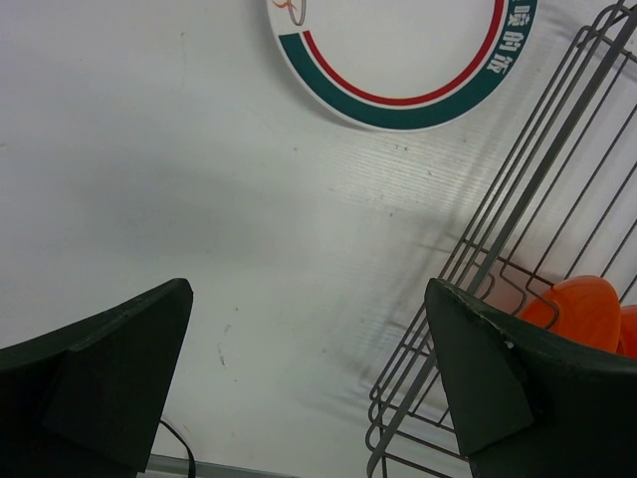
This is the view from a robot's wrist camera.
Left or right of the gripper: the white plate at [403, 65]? right
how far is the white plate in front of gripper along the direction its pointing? 8.6 inches
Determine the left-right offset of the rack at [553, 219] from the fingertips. right: 8.6 inches
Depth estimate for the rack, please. 13.8 inches
